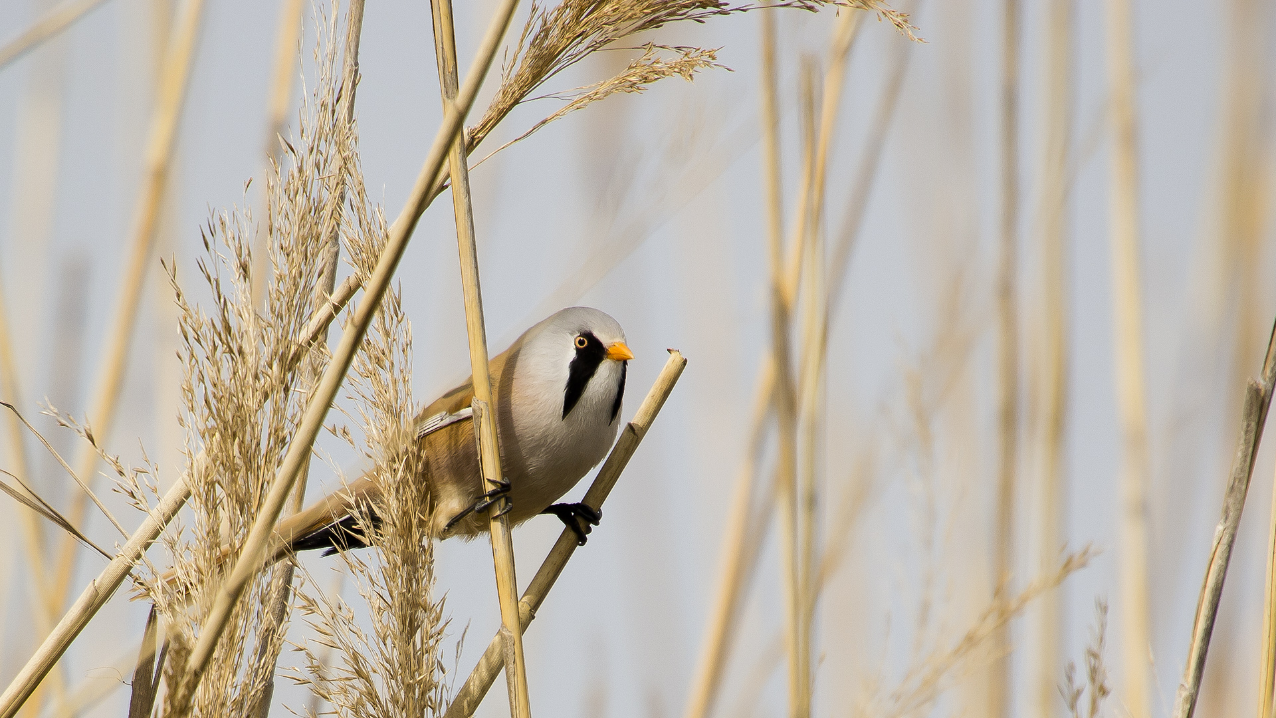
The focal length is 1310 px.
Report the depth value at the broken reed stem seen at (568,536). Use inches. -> Roughly 13.4 inches.
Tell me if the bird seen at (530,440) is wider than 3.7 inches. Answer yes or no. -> No
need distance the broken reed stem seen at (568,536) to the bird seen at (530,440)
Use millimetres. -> The distance is about 51 millimetres.
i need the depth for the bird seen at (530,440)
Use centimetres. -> Roughly 38.5 centimetres.
